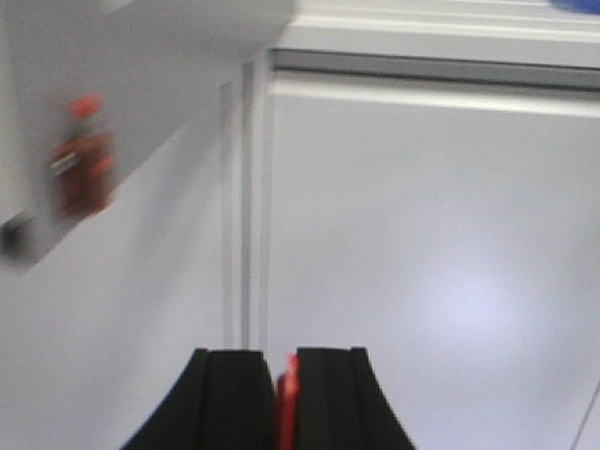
### Estimate the distance from the camera to the spot at pixel (13, 334). In cm, please. Answer in a sentence.
The spot at pixel (13, 334) appears at a camera distance of 94 centimetres.

### the depth at the spot at pixel (125, 19) (cm)? Answer in a sentence.
Relative to the camera, the spot at pixel (125, 19) sits at a depth of 29 centimetres.

### Work out how far the spot at pixel (11, 440) is from the camera's viewpoint. In cm, please. Answer in a sentence.
In camera coordinates, the spot at pixel (11, 440) has a depth of 109 centimetres.

### In this image, is the spot at pixel (111, 342) over 200 centimetres away from the camera? Answer yes or no.
No

### how much further is the spot at pixel (160, 293) than the spot at pixel (274, 95) from the cam
In cm, please. Answer in a sentence.
Relative to the camera, the spot at pixel (160, 293) is deeper than the spot at pixel (274, 95) by 18 centimetres.

### What distance is the spot at pixel (165, 67) from the camera at (cm)? Answer in a sentence.
The spot at pixel (165, 67) lies at roughly 34 centimetres from the camera.

### What's the as-the-crow-flies distance from the spot at pixel (160, 293) to the spot at pixel (274, 95) (cm)? Answer in a sentence.
From the spot at pixel (160, 293) to the spot at pixel (274, 95) it is 32 centimetres.

